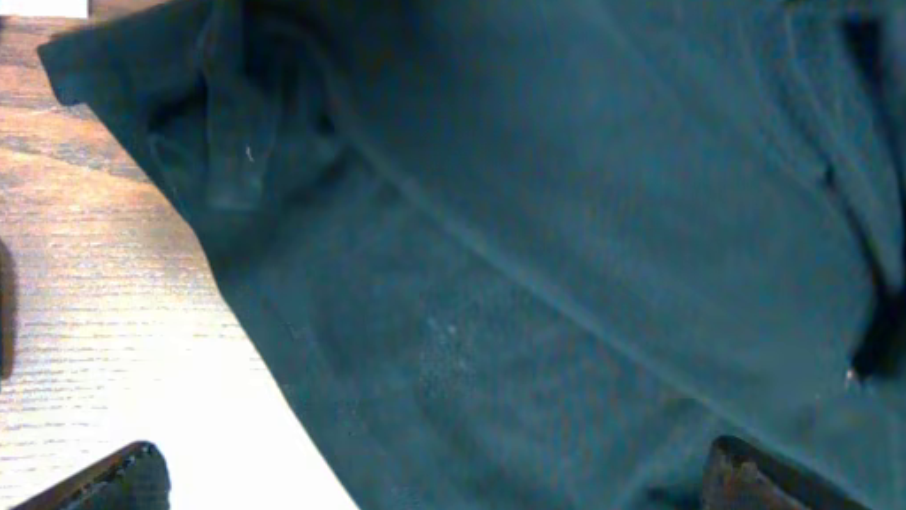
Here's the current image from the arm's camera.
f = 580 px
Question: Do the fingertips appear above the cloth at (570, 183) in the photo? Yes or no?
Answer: No

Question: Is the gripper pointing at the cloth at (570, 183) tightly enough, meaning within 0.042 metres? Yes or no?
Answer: No

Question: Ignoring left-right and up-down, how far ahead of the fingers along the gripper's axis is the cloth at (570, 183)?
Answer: 0.151 metres

